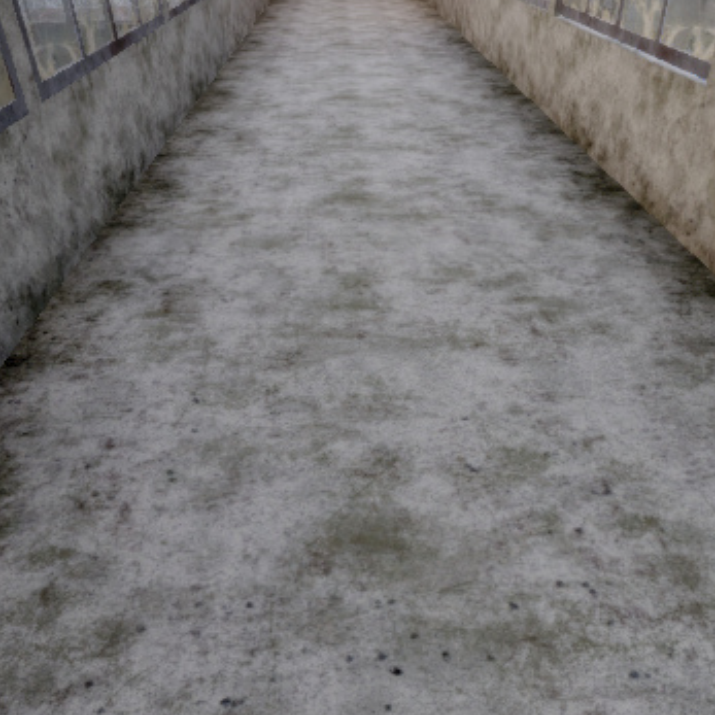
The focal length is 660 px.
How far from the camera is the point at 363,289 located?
3.41 m

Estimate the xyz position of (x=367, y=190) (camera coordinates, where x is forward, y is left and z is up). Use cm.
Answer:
(467, -8, 115)

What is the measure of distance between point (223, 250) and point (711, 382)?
8.66 ft

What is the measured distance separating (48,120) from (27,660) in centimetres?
281

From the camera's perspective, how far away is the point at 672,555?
1.89 metres

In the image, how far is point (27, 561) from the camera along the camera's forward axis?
6.52 ft

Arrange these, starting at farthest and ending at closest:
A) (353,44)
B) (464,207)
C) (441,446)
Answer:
(353,44), (464,207), (441,446)

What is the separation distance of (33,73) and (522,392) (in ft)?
9.34

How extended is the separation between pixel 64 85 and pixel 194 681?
3360mm

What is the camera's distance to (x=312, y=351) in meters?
2.93

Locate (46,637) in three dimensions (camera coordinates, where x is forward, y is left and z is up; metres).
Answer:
(1.76, 0.83, -0.75)

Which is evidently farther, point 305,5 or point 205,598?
point 305,5

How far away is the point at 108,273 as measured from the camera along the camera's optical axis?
3666 millimetres

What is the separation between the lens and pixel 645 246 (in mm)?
3755

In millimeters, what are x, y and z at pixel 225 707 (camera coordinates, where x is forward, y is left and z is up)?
(1571, 317, -854)

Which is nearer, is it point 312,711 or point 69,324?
point 312,711

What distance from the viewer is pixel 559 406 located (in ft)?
8.28

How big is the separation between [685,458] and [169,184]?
3.96 m

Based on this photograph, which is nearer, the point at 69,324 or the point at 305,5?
the point at 69,324

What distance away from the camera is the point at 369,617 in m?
1.77

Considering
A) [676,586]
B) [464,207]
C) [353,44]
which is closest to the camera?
[676,586]

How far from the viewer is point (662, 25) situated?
4031mm

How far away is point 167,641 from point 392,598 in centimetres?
61
